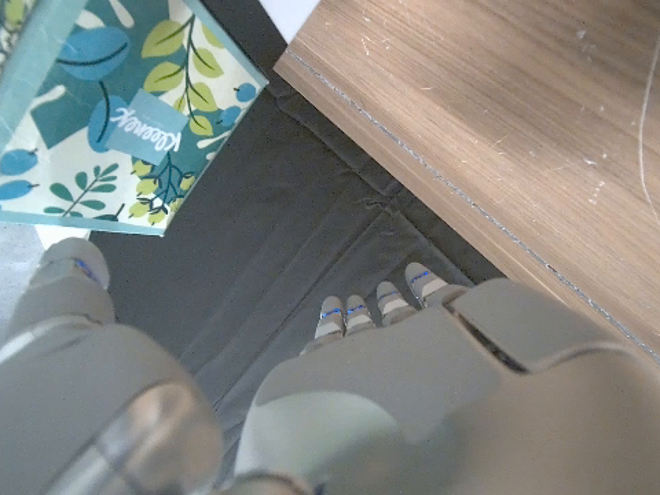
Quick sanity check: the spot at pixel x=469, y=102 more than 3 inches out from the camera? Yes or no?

yes

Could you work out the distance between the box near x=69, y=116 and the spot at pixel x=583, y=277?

The distance is about 15.4 inches.

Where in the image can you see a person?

I'd need a view that shows the person, and this one doesn't.

